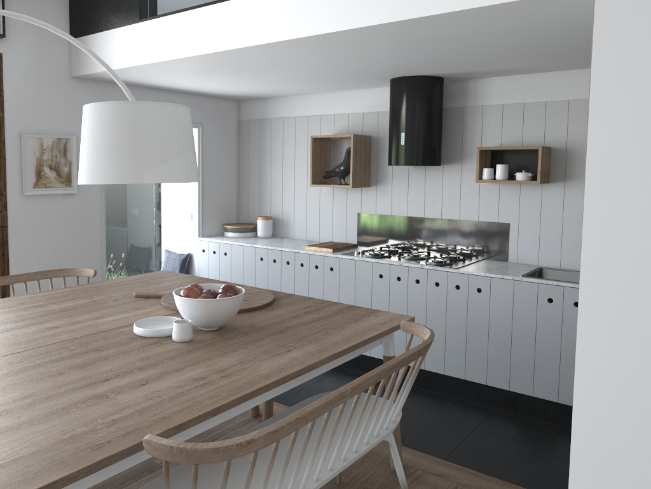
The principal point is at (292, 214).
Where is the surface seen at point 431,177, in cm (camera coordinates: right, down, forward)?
(114, -30, 463)

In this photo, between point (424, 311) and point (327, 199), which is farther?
point (327, 199)

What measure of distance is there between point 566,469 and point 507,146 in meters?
2.25

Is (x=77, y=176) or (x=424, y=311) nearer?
(x=424, y=311)

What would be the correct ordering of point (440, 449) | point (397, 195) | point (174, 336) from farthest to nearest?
1. point (397, 195)
2. point (440, 449)
3. point (174, 336)

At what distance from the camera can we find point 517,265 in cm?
412

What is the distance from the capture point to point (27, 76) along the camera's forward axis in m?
4.16

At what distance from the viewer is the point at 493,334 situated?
381 centimetres

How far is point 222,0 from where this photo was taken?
3359 mm

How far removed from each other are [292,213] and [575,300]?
2.77 metres

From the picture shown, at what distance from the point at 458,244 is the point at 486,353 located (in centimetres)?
98

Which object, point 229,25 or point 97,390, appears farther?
point 229,25

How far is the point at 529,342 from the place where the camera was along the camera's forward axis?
3663 mm

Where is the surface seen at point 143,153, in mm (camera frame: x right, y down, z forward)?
(-522, -214, 1966)

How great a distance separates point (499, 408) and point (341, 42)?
260 cm

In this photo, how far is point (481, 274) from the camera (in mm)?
3835

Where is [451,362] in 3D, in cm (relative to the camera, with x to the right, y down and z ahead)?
(113, 106, 401)

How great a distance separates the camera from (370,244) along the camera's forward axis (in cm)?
501

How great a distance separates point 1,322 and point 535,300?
3.08 meters

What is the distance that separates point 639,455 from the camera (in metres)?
0.59

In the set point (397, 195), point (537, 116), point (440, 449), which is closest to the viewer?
point (440, 449)

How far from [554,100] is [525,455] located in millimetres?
2401

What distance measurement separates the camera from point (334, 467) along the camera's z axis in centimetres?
189
